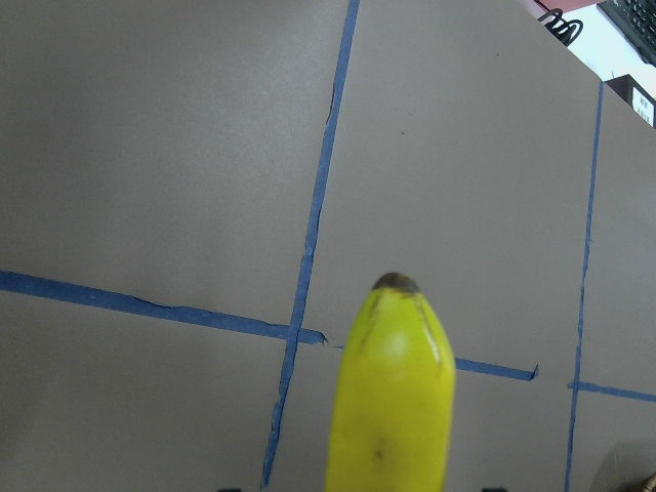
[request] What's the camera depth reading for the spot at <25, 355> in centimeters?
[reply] 24.7 cm
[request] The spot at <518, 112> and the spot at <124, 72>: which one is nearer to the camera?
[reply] the spot at <124, 72>
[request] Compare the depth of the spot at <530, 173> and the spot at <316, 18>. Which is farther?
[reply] the spot at <530, 173>
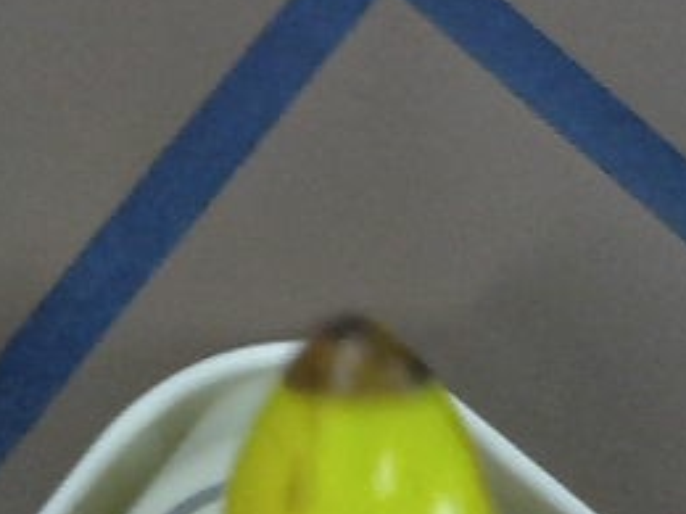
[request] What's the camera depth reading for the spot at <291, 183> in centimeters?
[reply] 18.2 cm
